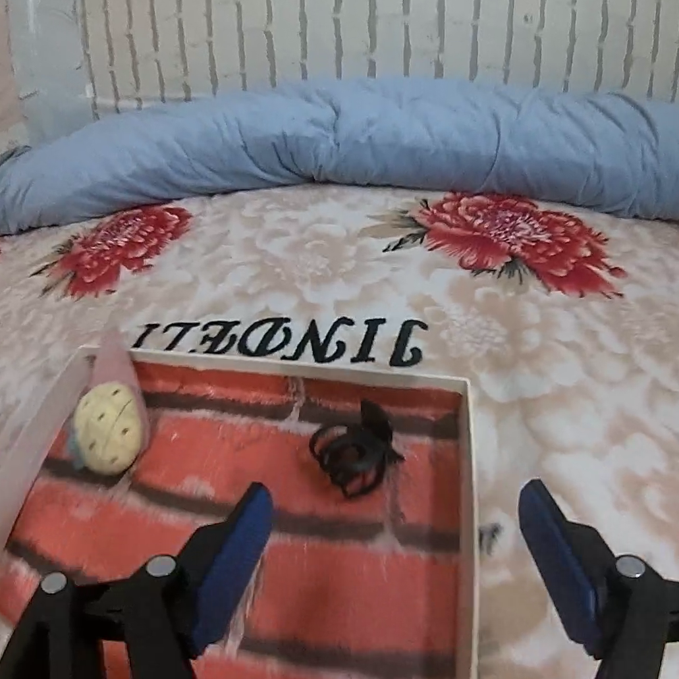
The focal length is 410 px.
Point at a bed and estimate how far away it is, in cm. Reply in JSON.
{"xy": [624, 405], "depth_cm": 28.7}
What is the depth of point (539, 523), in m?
0.098
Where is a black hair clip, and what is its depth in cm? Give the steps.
Location: (357, 454)
Opposite edges: (324, 472), (393, 430)
Size in the image = √((393 − 324)² + (472 − 430)²) = 81 px
Real size ≈ 4.7 cm
Depth = focal length × real size ÷ size in the image = 410 × 4.7 ÷ 81 = 23.8 cm
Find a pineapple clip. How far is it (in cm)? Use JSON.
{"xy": [108, 438], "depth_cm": 21.9}
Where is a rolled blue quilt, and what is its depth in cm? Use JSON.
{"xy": [393, 141], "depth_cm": 53.2}
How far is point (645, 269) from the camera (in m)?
0.448
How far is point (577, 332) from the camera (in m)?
0.345
